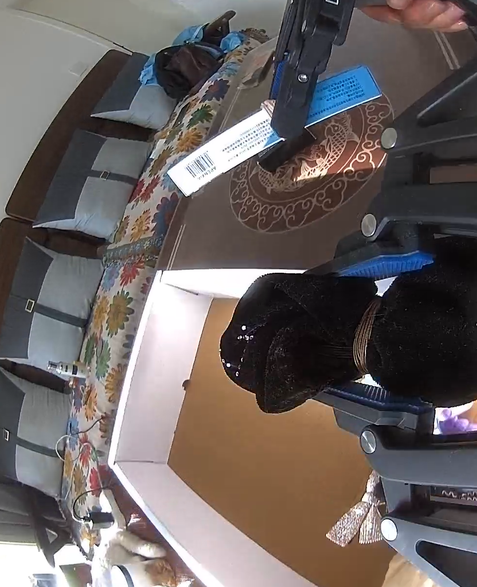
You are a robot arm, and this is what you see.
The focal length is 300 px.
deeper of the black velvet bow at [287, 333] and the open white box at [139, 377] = the open white box
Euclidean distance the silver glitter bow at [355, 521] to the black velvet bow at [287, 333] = 18.7 centimeters
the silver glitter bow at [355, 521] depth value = 16.9 centimeters
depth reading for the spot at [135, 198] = 122.4 centimeters
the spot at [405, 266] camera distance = 7.9 centimeters
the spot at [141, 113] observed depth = 136.2 centimeters
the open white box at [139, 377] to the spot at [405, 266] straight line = 39.5 centimeters
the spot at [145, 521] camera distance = 53.4 centimeters
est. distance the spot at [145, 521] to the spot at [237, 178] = 78.9 centimeters
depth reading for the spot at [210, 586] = 18.4 centimeters
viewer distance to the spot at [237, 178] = 55.6 centimeters
